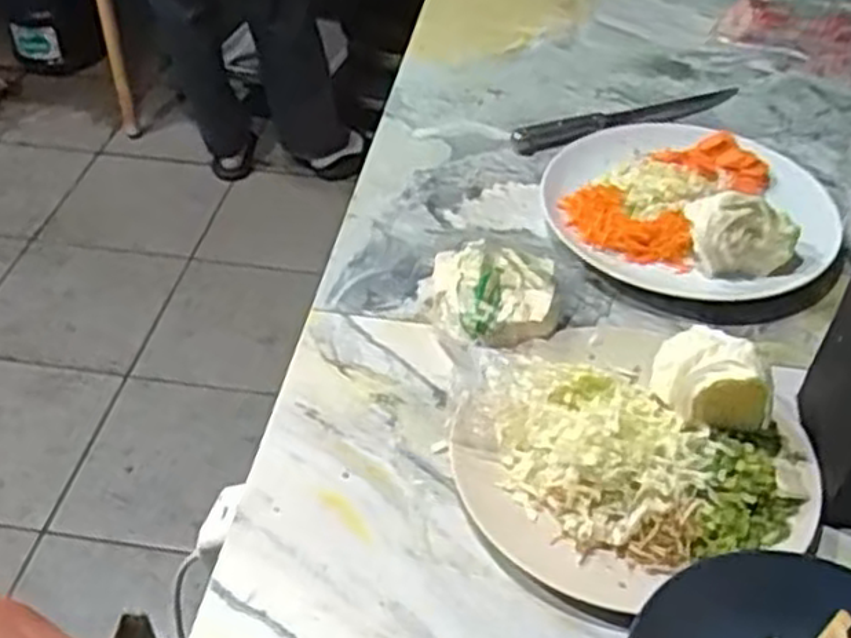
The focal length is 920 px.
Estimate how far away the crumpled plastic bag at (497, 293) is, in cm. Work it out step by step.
Endpoints: (419, 294), (557, 294)
Actual span: about 11.3 cm
Span in the image = 557 - 419 = 138 px
Depth = focal length * actual span / span in the image = 920 * 11.3 / 138 = 75.3 cm
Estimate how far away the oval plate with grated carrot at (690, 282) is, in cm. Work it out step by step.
Endpoints: (543, 173), (841, 248)
Actual span: about 28.4 cm
Span in the image = sqrt((841 - 543)^2 + (248 - 173)^2) = 307 px
Depth = focal length * actual span / span in the image = 920 * 28.4 / 307 = 85.1 cm
